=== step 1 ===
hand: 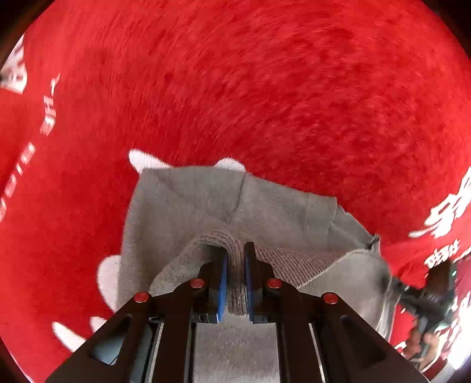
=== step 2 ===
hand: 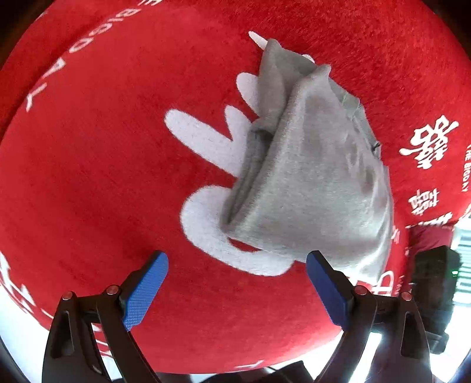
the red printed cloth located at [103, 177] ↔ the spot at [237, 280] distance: 14.6 centimetres
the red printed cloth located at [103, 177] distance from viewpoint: 10.8 centimetres
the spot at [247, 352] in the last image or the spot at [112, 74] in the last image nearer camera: The spot at [112, 74] in the last image
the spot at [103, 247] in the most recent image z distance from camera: 10.8 centimetres
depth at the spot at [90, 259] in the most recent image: 10.3 centimetres
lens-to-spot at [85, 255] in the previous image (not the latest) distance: 11.7 centimetres
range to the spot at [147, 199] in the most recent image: 12.4 centimetres
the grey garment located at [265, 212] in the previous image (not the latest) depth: 17.0 centimetres
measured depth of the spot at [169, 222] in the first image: 14.4 centimetres
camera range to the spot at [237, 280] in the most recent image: 15.9 centimetres
